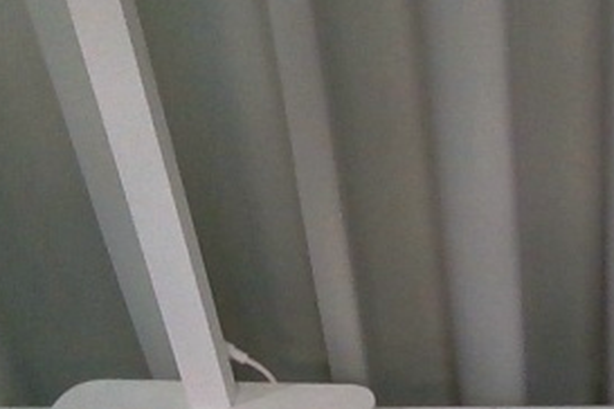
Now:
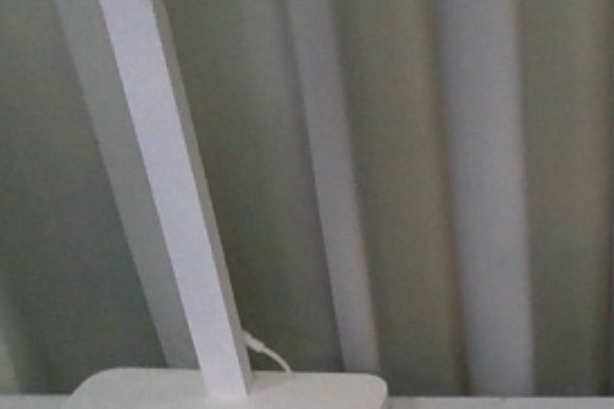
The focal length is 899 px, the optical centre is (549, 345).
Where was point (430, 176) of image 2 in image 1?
[416, 181]
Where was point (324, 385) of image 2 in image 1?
[310, 396]
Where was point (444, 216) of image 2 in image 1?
[431, 222]
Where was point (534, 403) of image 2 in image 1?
out of view
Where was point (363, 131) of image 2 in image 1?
[346, 135]
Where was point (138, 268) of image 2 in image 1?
[117, 276]
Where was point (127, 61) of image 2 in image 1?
[97, 69]
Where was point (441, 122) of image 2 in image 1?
[427, 125]
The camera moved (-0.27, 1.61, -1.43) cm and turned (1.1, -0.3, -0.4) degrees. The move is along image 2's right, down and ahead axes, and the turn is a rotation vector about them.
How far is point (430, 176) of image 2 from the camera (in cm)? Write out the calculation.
In image 1: (416, 181)
Lens distortion: small
Corrected for the turn = (416, 181) rotated by (-1.1, 0.3, 0.4) degrees = (422, 198)
Disparity in y = 198 - 176 = 22 px
Pixels from centre = 198 - 345 = -147 px
Depth = (focal length * move down - pixels from centre * move ahead) / disparity = (899 * 1.61 - (-147) * (-1.43)) / 22 = (1447.39 - 210.21) / 22 = 1237.18 / 22 = 56.2 cm
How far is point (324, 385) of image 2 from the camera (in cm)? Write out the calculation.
In image 1: (310, 396)
Lens distortion: small
Corrected for the turn = (310, 396) rotated by (-1.1, 0.3, 0.4) degrees = (314, 412)
Disparity in y = 412 - 385 = 27 px
Pixels from centre = 412 - 345 = 67 px
Depth = (focal length * move down - pixels from centre * move ahead) / disparity = (899 * 1.61 - 67 * (-1.43)) / 27 = (1447.39 - (-95.81)) / 27 = 1543.2 / 27 = 57.2 cm
